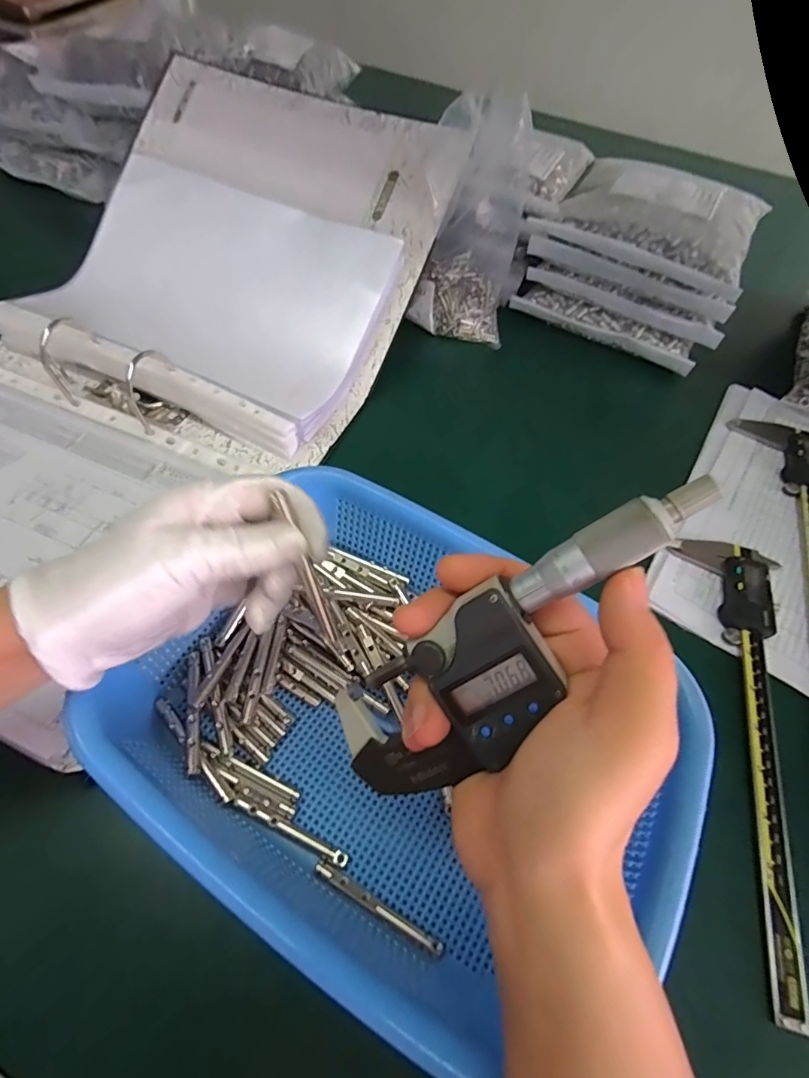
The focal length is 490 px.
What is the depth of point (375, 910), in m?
0.25
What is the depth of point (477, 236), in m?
0.46
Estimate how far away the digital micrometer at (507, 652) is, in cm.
17.1
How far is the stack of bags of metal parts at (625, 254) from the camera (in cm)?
51.7
